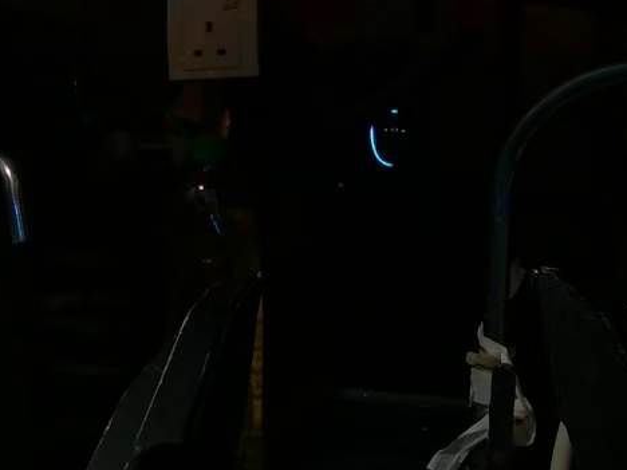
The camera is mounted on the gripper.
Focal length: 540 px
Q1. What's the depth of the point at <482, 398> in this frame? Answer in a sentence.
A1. The point at <482, 398> sits 0.378 meters from the camera.

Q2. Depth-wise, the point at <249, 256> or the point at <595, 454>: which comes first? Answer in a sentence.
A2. Between the point at <595, 454> and the point at <249, 256>, the nearer to the camera turns out to be the point at <595, 454>.

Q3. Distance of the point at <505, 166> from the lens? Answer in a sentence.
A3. Judging by eye, the point at <505, 166> is 0.339 meters from the camera.

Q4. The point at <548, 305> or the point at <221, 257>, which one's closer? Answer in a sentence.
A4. Of the point at <221, 257> and the point at <548, 305>, nearest the camera position is the point at <548, 305>.

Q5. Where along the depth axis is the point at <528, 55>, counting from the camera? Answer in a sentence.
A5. The distance between the lens and the point at <528, 55> is 0.404 meters.

